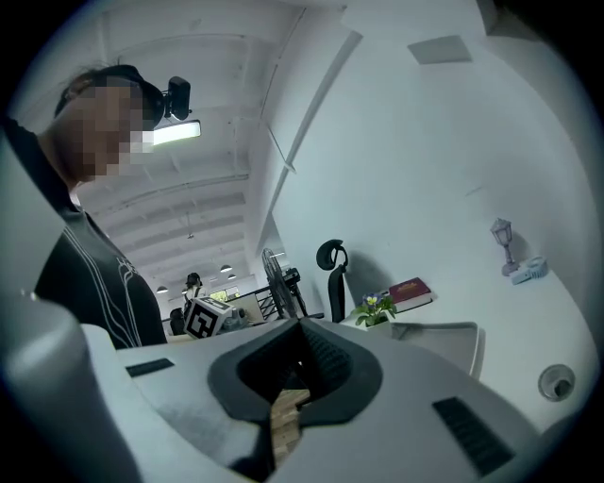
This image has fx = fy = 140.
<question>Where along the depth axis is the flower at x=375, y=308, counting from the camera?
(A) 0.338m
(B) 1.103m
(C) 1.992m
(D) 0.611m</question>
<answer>A</answer>
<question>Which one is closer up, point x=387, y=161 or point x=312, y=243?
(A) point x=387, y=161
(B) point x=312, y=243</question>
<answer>A</answer>
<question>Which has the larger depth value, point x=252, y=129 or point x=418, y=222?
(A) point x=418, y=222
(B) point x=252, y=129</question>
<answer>B</answer>
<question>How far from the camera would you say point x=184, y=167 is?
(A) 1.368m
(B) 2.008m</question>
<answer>B</answer>
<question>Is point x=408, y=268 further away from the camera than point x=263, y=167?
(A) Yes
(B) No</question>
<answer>B</answer>
